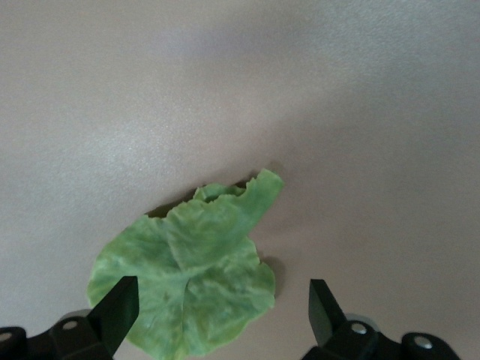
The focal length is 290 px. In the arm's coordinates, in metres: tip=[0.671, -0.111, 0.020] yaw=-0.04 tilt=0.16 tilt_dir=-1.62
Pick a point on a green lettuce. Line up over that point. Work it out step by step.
Green lettuce: pixel (205, 284)
Where the gripper would land: (225, 274)
Error right in the image ~ -0.014 m
Error up in the image ~ -0.008 m
Image right, in the arm's axes = (cos(yaw), sin(yaw)) = (cos(-0.04), sin(-0.04)) = (0.999, -0.040)
Image up, in the arm's axes = (-sin(yaw), cos(yaw)) = (0.040, 0.999)
Move = error right * image right + error up * image up = -0.014 * (0.999, -0.040) + (-0.008) * (0.040, 0.999) = (-0.014, -0.007) m
Target = tip + move = (0.671, -0.111) + (-0.014, -0.007) = (0.657, -0.118) m
Distance to move = sqrt((-0.014)**2 + (-0.007)**2) = 0.016 m
Lined up before the move (within 0.02 m)? 0.016 < 0.02, so yes
